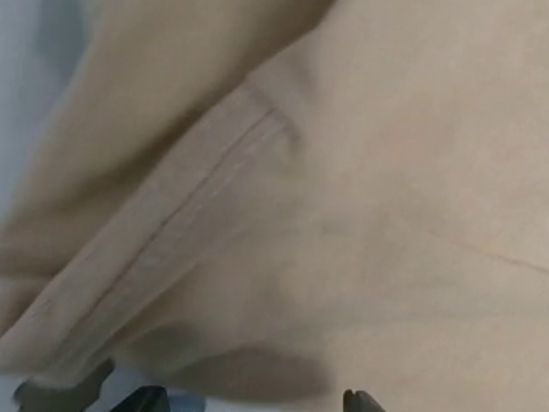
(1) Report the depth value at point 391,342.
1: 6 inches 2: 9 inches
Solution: 1
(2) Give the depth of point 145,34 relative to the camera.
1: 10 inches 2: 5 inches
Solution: 2
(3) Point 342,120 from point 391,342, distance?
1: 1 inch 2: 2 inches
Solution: 2
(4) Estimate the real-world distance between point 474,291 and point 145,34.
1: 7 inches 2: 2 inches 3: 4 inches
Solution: 3
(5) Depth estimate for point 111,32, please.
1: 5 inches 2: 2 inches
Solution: 1
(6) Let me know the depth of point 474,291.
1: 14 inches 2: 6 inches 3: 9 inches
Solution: 2
